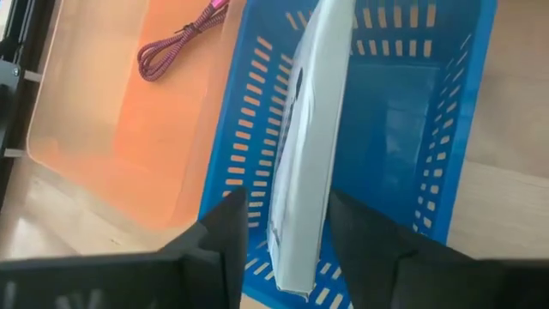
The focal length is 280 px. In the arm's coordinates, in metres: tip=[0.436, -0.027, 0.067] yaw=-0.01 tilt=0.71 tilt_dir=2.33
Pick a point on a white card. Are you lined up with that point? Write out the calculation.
White card: at (310, 136)
Going straight down, the gripper lands at: (301, 201)
Offset right in the image ~ 0.013 m
Offset up in the image ~ 0.021 m
Image right, in the arm's axes = (cos(yaw), sin(yaw)) = (cos(-0.01), sin(-0.01)) = (1.000, -0.010)
Image up, in the arm's axes = (-sin(yaw), cos(yaw)) = (0.010, 1.000)
Move = offset right * image right + offset up * image up = 0.013 * (1.000, -0.010) + 0.021 * (0.010, 1.000) = (0.013, 0.021) m
Goal = tip + move = (0.436, -0.027) + (0.013, 0.021) = (0.449, -0.006) m
Length of the move = sqrt(0.013**2 + 0.021**2) = 0.025 m
Lined up (within 0.02 m)? 0.025 >= 0.02, so no
